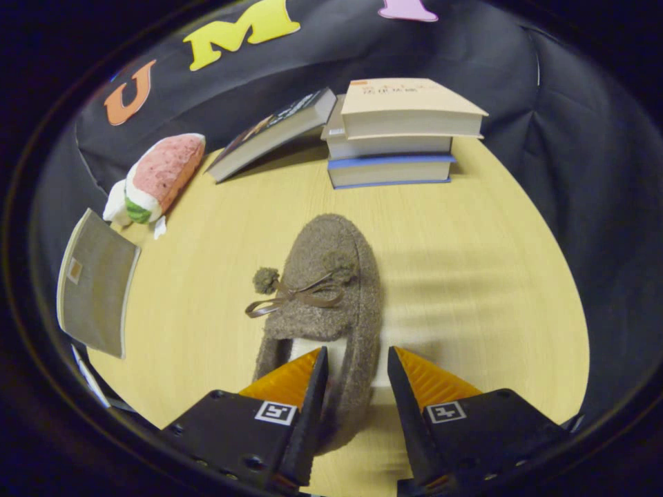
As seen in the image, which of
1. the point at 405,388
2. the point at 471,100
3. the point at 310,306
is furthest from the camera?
the point at 471,100

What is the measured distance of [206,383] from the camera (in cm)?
16.0

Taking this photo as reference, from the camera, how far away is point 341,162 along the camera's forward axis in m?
0.27

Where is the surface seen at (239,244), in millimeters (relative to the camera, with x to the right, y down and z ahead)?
(-116, -6, 263)

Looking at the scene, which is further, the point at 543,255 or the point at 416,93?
the point at 416,93

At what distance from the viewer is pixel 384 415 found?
0.12 m

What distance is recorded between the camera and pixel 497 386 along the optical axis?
0.11 metres

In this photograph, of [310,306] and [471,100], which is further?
[471,100]

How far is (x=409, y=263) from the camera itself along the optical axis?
204 mm

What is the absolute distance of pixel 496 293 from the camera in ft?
0.53

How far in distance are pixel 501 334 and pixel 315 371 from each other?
6.23 inches

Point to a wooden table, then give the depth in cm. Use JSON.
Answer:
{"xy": [483, 290], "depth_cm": 16.7}

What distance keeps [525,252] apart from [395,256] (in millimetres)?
154

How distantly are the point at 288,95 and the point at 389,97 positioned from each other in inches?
17.11

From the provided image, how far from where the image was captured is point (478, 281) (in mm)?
174

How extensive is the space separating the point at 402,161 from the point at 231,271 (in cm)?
26.0

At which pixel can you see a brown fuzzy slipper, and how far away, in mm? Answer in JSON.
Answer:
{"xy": [326, 304], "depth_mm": 150}

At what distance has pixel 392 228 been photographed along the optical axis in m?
0.24

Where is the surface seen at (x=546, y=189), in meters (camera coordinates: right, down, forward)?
(0.661, -0.225, 0.421)
